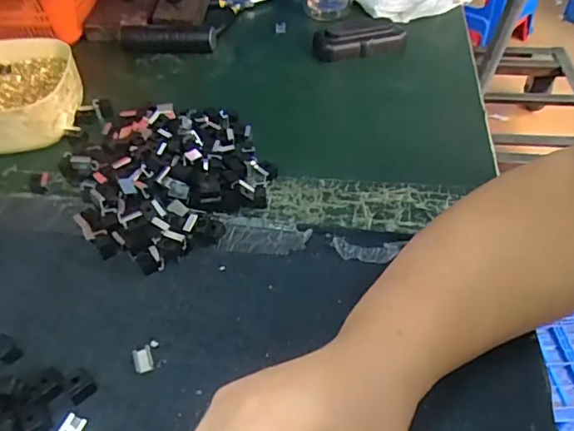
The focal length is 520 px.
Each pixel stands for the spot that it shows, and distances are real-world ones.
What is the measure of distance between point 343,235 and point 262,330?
0.11m

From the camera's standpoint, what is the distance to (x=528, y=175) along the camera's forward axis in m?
0.35

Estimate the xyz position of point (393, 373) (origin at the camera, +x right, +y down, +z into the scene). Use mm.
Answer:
(51, 75, 249)

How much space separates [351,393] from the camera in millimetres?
231

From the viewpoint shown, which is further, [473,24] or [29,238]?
[473,24]

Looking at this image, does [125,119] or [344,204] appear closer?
[344,204]

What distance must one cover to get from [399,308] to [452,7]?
573 millimetres

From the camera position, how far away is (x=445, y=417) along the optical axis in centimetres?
31.2

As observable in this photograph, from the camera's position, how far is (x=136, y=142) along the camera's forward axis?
0.49m

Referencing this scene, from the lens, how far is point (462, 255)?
0.29 metres

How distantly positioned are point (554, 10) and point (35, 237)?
7.869 ft

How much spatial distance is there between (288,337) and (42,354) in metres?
0.17

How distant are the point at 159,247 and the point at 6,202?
170mm

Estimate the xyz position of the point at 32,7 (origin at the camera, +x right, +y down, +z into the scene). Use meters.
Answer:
(-0.299, -0.244, 0.611)

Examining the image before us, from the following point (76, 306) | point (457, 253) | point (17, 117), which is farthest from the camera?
point (17, 117)

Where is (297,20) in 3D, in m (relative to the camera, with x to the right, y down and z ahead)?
(0.014, -0.260, 0.695)

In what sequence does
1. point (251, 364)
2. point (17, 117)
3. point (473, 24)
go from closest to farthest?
point (251, 364), point (17, 117), point (473, 24)

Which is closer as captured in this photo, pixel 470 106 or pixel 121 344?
pixel 121 344

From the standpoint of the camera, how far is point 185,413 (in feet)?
1.06

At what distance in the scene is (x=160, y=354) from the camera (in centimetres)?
34.9

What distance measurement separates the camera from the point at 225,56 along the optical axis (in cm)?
63.7

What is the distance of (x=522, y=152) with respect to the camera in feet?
4.48

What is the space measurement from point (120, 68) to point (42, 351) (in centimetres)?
39.3
